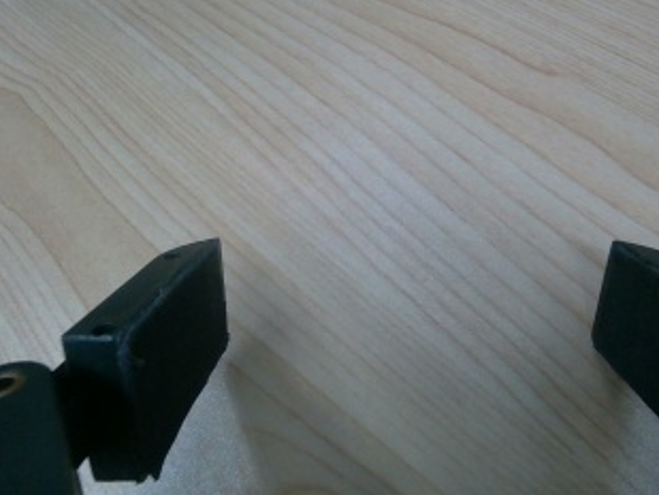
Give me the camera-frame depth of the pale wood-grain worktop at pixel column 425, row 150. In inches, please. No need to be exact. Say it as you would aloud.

five inches

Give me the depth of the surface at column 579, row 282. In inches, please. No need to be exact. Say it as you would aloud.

four inches

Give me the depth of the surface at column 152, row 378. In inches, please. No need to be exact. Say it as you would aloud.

three inches

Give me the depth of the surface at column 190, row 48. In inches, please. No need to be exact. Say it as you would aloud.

six inches

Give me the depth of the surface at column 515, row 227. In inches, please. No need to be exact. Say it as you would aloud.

four inches

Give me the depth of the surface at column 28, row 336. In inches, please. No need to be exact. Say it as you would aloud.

five inches

